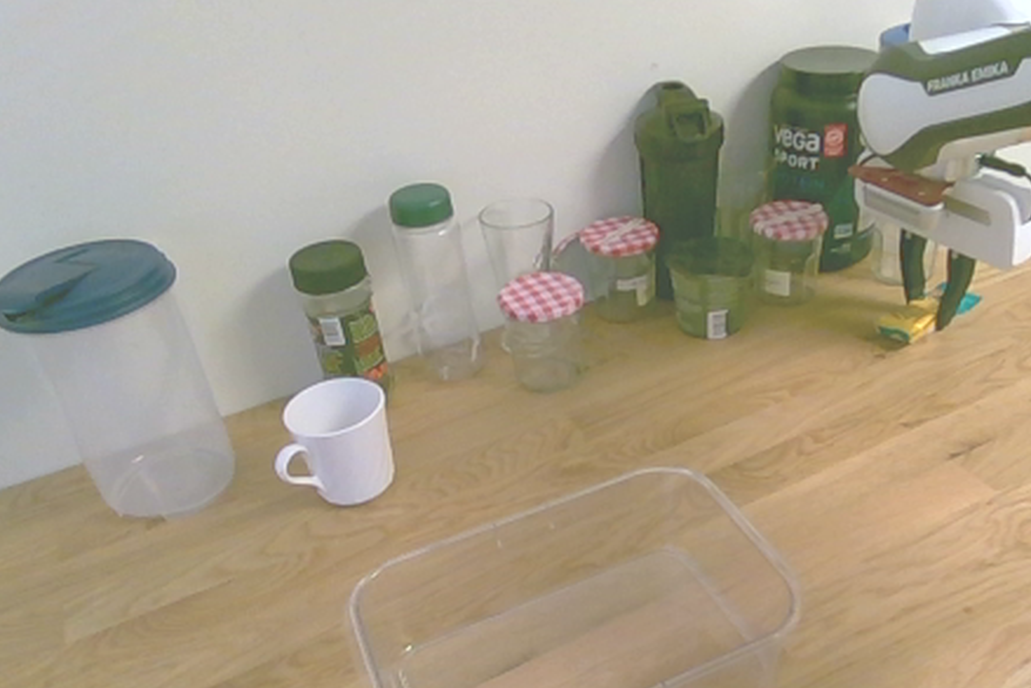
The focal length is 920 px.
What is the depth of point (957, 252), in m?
0.898
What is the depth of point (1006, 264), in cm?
84.6
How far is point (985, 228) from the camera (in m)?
0.848
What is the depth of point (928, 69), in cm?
66.1
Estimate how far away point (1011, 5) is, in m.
0.722
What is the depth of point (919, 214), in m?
0.909
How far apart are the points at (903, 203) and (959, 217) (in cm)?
6.9
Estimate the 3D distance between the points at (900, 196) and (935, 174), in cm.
7.7
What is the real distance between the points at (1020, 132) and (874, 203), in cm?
23.7
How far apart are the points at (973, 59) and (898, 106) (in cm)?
8.3
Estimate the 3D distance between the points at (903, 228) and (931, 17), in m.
0.227
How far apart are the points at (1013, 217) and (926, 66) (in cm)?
21.4
